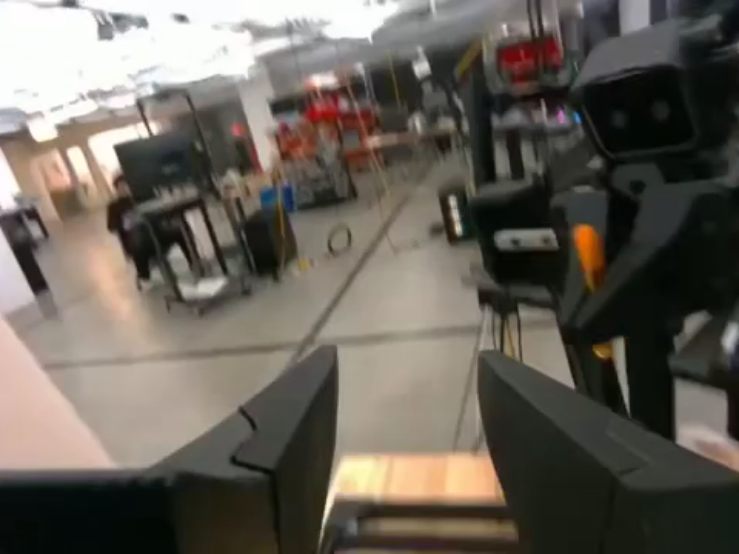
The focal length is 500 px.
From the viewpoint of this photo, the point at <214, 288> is 430.8 cm away.
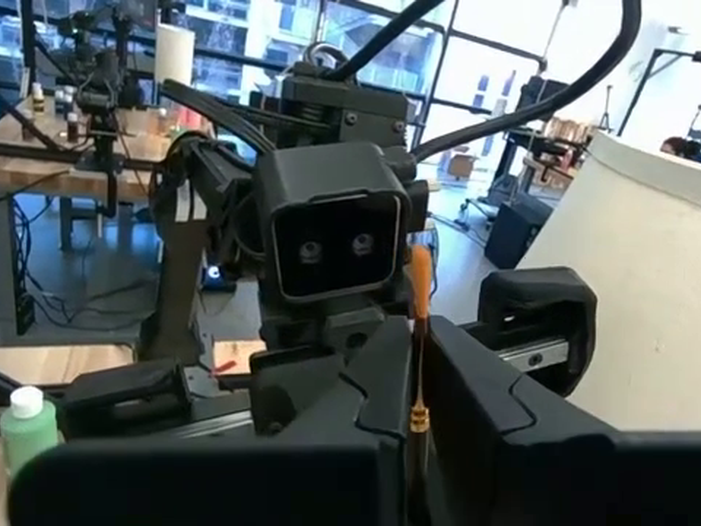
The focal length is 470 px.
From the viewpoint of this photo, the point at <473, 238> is 431.6 cm away.
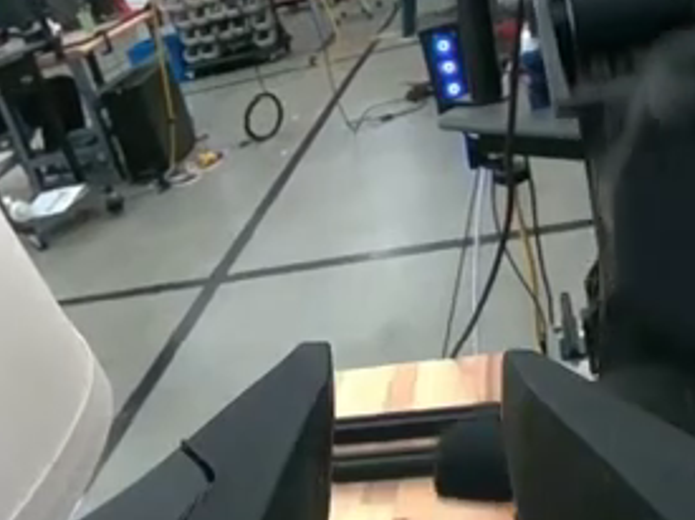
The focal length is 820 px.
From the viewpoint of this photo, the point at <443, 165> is 374.1 cm away.
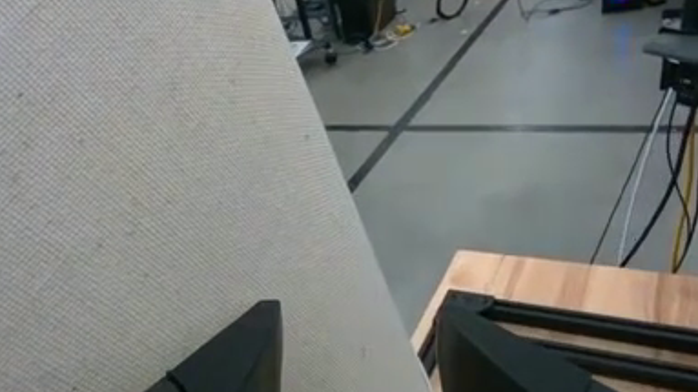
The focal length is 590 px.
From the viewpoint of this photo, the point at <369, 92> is 375.5 cm away.
